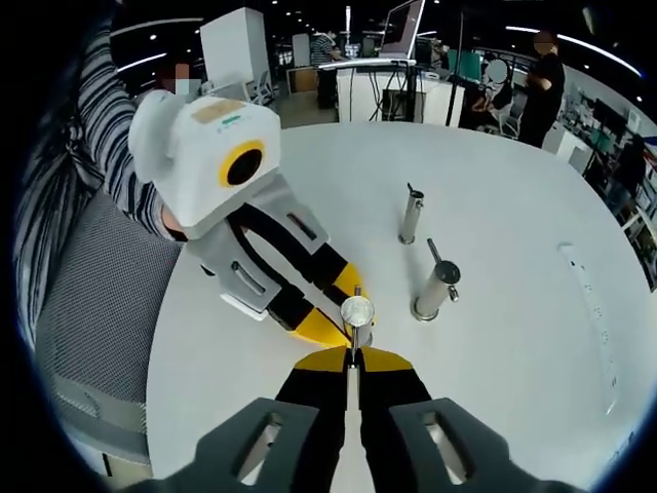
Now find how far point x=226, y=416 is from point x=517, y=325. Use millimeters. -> 292 millimeters
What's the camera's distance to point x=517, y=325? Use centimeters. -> 16.1 centimeters
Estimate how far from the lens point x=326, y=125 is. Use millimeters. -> 483 millimeters
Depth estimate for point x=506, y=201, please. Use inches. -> 11.0 inches
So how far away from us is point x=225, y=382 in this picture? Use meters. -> 0.147 meters
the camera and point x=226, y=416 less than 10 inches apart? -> Yes
